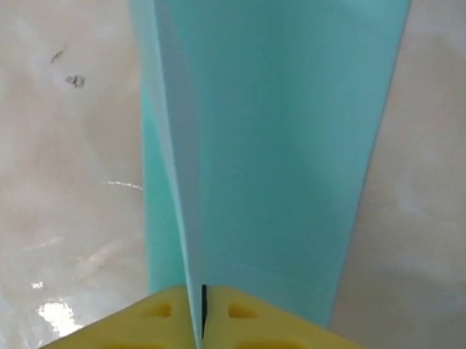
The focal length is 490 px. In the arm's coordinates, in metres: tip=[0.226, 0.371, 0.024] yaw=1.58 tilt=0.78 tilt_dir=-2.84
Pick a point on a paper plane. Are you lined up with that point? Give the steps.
Paper plane: at (280, 73)
Going straight down, the gripper lands at: (219, 308)
Offset right in the image ≈ 0.015 m
Offset up in the image ≈ 0.053 m
Image right, in the arm's axes = (cos(yaw), sin(yaw)) = (cos(1.58), sin(1.58)) = (-0.009, 1.000)
Image up, in the arm's axes = (-sin(yaw), cos(yaw)) = (-1.000, -0.009)
Move = offset right × image right + offset up × image up = 0.015 × (-0.009, 1.000) + 0.053 × (-1.000, -0.009) = (-0.053, 0.015) m
Target = tip + move = (0.226, 0.371) + (-0.053, 0.015) = (0.173, 0.386) m
Length of the move = √((-0.053)² + 0.015²) = 0.055 m
Lined up (within 0.02 m)? 0.055 ≥ 0.02, so no
